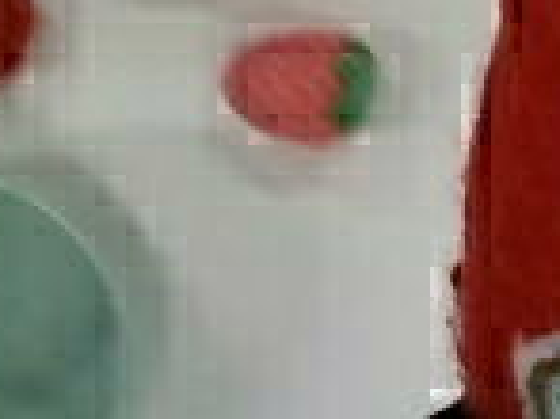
(1) Say the depth of the spot at 558,158. Answer in a sentence.
Solution: Looking through the camera, the spot at 558,158 is about 4.7 inches away.
(2) I want to know how far the spot at 120,302 is from the camera. Answer in a sentence.
Solution: The spot at 120,302 is at a depth of 19.2 inches.
(3) Say whether the spot at 131,81 is located less than 10 inches from the camera that shot this. Yes or no?
Solution: No
(4) depth from camera for the spot at 9,97
Answer in a sentence.
Solution: In this image, the depth of the spot at 9,97 is roughly 19.7 inches.
(5) How much distance separates the camera from the spot at 344,314? Answer in a sentence.
Solution: The range from the camera to the spot at 344,314 is 18.5 inches.
